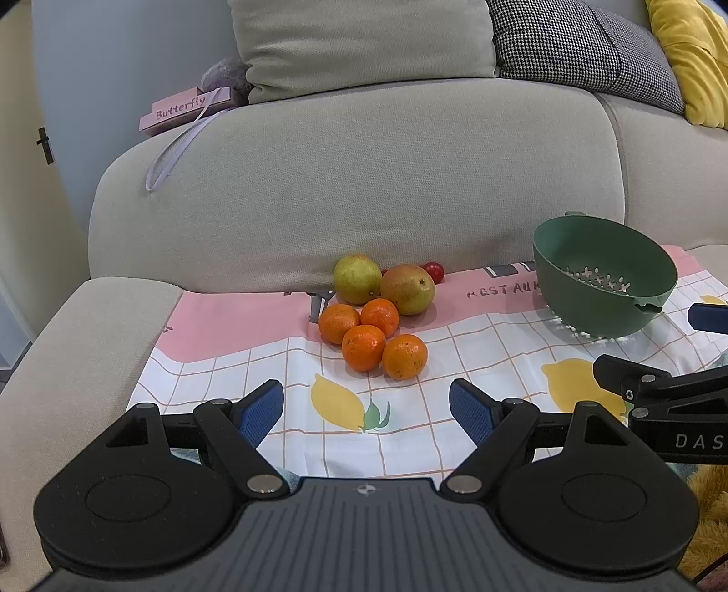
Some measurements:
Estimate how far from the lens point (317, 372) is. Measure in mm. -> about 320 mm
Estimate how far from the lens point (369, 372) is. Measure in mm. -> about 330 mm
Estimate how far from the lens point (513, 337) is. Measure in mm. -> about 332 mm
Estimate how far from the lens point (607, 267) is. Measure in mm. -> about 390 mm
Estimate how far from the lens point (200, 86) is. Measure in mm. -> about 446 mm
